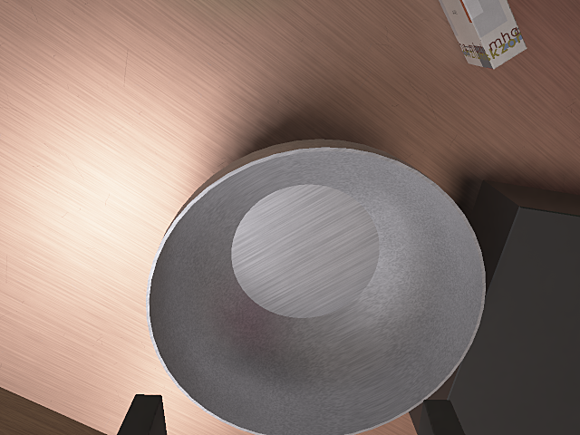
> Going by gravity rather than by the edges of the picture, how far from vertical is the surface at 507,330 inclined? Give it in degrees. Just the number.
90
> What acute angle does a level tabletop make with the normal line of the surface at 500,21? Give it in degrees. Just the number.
90
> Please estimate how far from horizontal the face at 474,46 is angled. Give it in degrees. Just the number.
90
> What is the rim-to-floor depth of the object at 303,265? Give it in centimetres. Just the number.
7.9
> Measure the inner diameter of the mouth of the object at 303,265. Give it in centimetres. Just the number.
20.4
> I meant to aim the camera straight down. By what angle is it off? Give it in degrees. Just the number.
23
